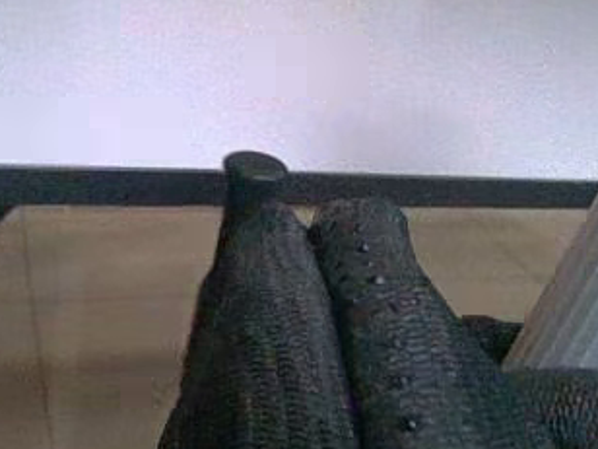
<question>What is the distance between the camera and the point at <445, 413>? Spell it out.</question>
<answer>sixty-three millimetres</answer>
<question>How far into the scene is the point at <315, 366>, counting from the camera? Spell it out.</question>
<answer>sixty-three millimetres</answer>
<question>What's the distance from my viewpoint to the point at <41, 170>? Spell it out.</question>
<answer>two hundred ninety millimetres</answer>
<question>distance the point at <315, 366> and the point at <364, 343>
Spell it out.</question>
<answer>five millimetres</answer>
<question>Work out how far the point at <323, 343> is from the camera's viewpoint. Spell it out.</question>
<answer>sixty-five millimetres</answer>
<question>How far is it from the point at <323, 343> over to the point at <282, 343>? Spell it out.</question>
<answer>three millimetres</answer>
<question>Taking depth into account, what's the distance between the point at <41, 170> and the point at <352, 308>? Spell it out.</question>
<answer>two hundred forty-four millimetres</answer>
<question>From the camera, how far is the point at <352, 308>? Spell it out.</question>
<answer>seventy millimetres</answer>
